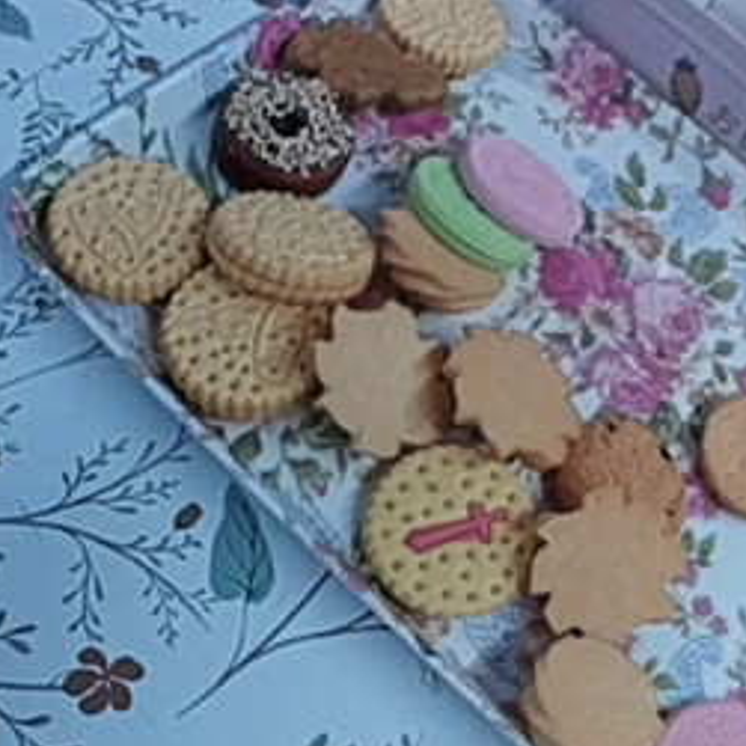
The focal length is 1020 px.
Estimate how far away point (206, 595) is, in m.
0.256
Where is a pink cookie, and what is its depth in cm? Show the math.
Pixel: (515, 185)
Opposite edges: (464, 148), (576, 231)
Apparent span = sqrt((576 - 464)^2 + (231 - 148)^2) = 139 px
Actual span: about 4.4 cm
Distance from the camera = focal length * actual span / apparent span = 1020 * 4.4 / 139 = 32.3 cm
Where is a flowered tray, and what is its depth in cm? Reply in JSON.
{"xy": [699, 289], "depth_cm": 32.2}
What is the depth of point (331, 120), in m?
0.310
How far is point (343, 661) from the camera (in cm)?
25.3
